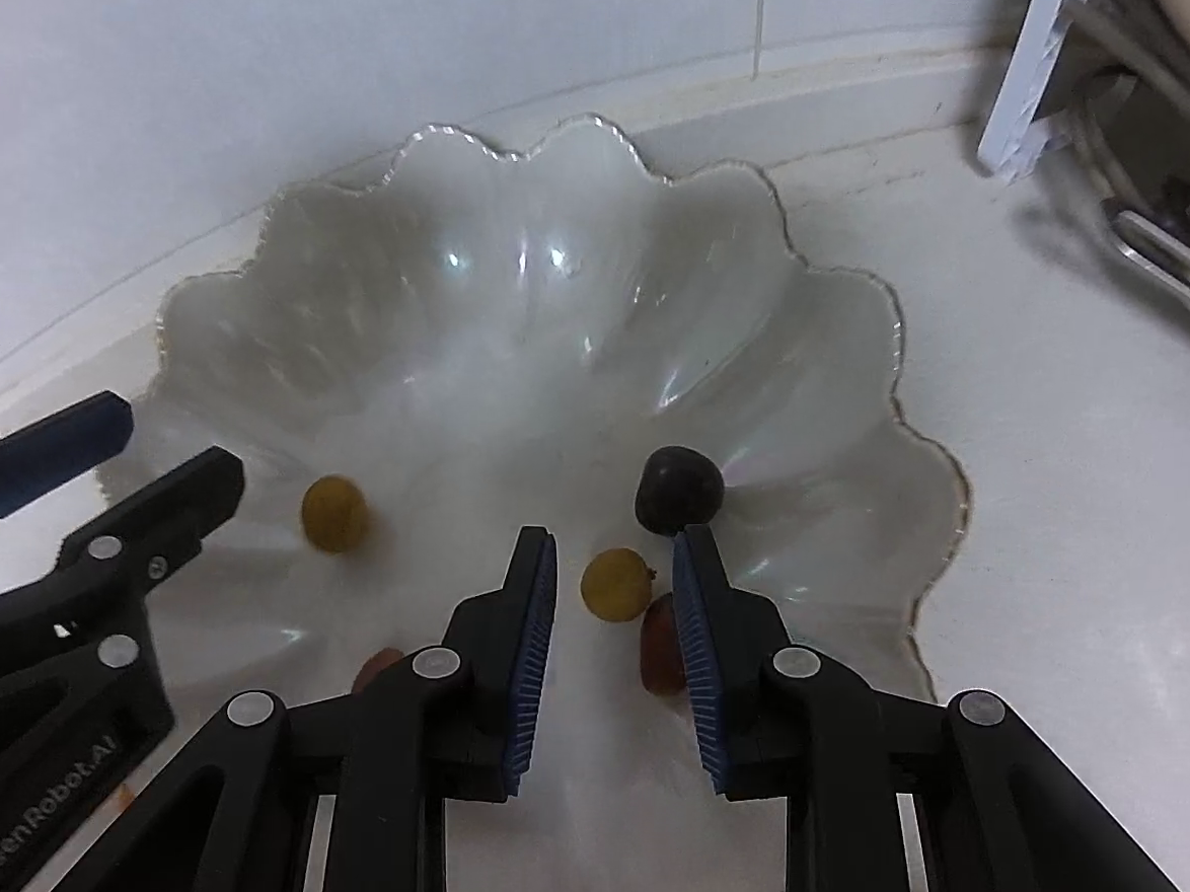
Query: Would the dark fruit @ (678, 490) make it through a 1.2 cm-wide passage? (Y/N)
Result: N
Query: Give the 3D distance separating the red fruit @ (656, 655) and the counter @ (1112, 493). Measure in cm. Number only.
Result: 20.0
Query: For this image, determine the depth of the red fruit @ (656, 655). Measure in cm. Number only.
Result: 17.5
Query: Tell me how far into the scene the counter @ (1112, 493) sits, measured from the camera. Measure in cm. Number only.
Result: 19.7
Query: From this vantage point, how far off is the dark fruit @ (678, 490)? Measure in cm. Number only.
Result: 19.2
